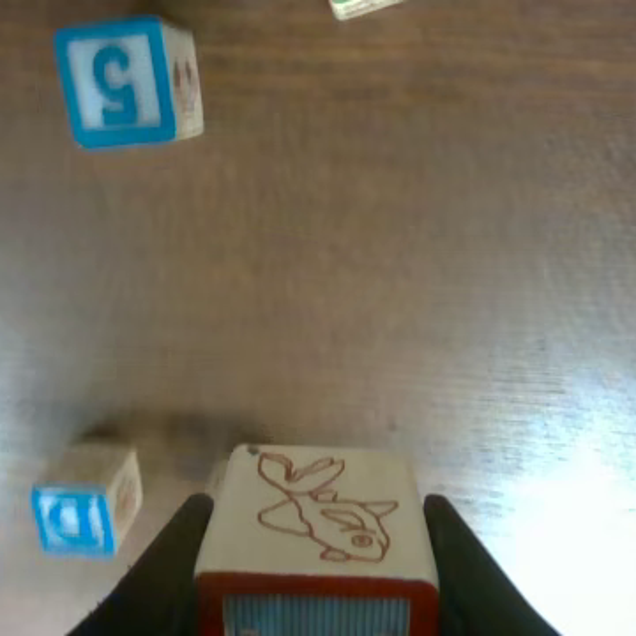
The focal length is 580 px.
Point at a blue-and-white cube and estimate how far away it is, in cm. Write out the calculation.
Location: (89, 492)
Edge pixels: (86, 444), (86, 555)
Size in pixels = 555 - 444 = 111 px
Physical size ≈ 4.2 cm
Depth = focal length * physical size / size in pixels = 580 * 4.2 / 111 = 21.9 cm
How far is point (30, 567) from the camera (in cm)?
26.3
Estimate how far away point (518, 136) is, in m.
0.179
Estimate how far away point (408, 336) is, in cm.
20.6
